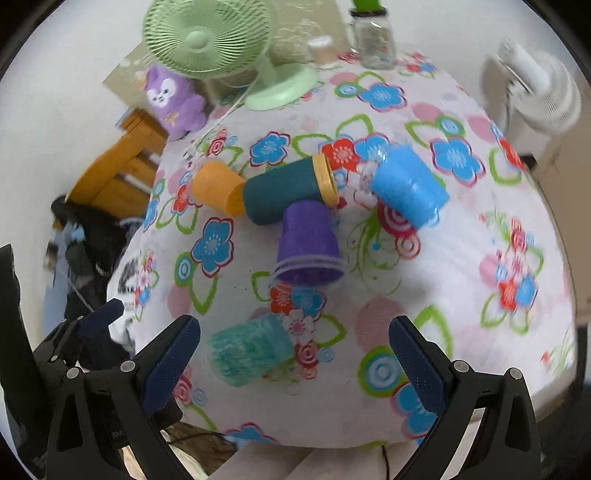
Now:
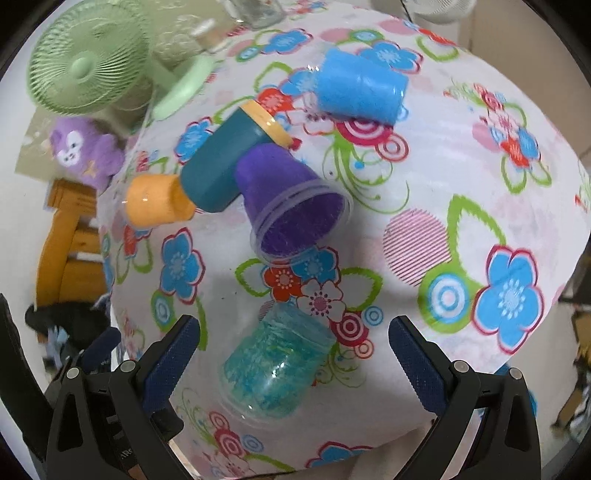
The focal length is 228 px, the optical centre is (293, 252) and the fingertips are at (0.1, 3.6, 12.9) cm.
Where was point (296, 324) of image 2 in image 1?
[271, 334]
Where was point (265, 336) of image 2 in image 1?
[249, 331]
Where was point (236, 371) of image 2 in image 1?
[220, 342]
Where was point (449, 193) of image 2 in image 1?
[428, 302]
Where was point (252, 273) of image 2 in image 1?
[264, 282]
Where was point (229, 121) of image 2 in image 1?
[299, 164]
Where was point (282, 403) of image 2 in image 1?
[237, 377]
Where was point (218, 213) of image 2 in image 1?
[260, 226]
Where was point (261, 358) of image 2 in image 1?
[240, 343]
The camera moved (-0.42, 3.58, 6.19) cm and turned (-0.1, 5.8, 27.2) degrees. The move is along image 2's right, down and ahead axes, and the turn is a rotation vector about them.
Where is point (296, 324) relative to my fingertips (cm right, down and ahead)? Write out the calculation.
Match in image 1: (271, 334)
Lens distortion: too large to triangulate
Depth by eye ≈ 13.9 cm
Right of the camera ≈ 0.2 cm
Down from the camera ≈ 4.6 cm
From the fingertips = (right, down, depth) - fingertips = (0.2, 4.6, 13.9) - (0.1, 3.6, 12.9) = (0.1, 1.0, 1.0) cm
Would closing now pinch that exact spot? maybe
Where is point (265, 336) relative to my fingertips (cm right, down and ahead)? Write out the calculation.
Match in image 1: (249, 331)
Lens distortion: too large to triangulate
Depth by eye ≈ 14.1 cm
Right of the camera ≈ -1.9 cm
Down from the camera ≈ 5.5 cm
From the fingertips = (right, down, depth) - fingertips = (-1.9, 5.5, 14.1) - (0.1, 3.6, 12.9) = (-2.0, 1.9, 1.2) cm
Would closing now pinch that exact spot? no
